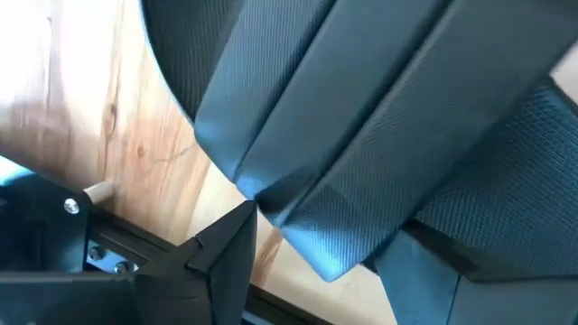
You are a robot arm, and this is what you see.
**Question:** As seen in the photo, which lies farther from the camera: the surface at (292, 49) or the surface at (16, 211)?
1) the surface at (292, 49) 2) the surface at (16, 211)
**Answer:** 2) the surface at (16, 211)

**Question:** As seen in the photo, which lies farther from the camera: the surface at (191, 219) or the surface at (473, 53)?
1) the surface at (473, 53) 2) the surface at (191, 219)
**Answer:** 2) the surface at (191, 219)

**Question:** How far away from the viewer does the surface at (49, 107) sit?
1) 398 millimeters 2) 42 millimeters 3) 188 millimeters 4) 89 millimeters
**Answer:** 3) 188 millimeters

**Question:** If I'm looking through this camera, how far away is the surface at (95, 63)?
1) 345 millimeters 2) 171 millimeters
**Answer:** 2) 171 millimeters

**Question:** the camera and the surface at (123, 113) more than 90 millimeters apart?
1) No 2) Yes
**Answer:** 2) Yes

**Question:** The surface at (16, 211) from the surface at (292, 49), distance?
1) 92 millimeters 2) 203 millimeters 3) 302 millimeters 4) 137 millimeters
**Answer:** 2) 203 millimeters

